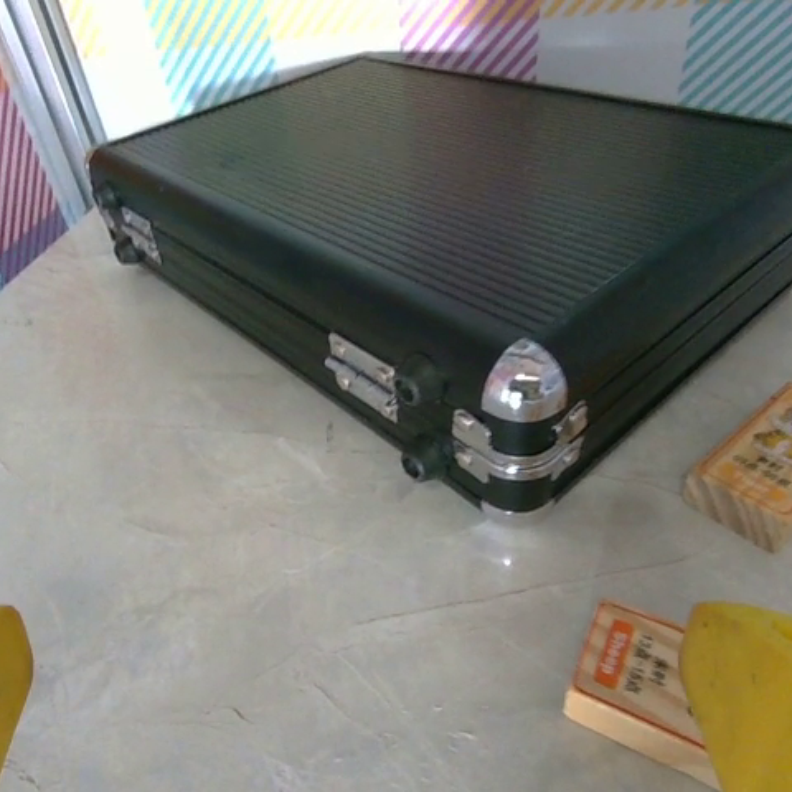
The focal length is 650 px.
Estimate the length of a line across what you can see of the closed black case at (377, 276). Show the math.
Physical span ≈ 30.2 cm
Edges: (109, 234), (735, 334)
Span in the image = √((735 − 109)² + (334 − 234)²) = 634 px
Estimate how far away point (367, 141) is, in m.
0.298
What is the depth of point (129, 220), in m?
0.318
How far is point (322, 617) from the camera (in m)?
0.188
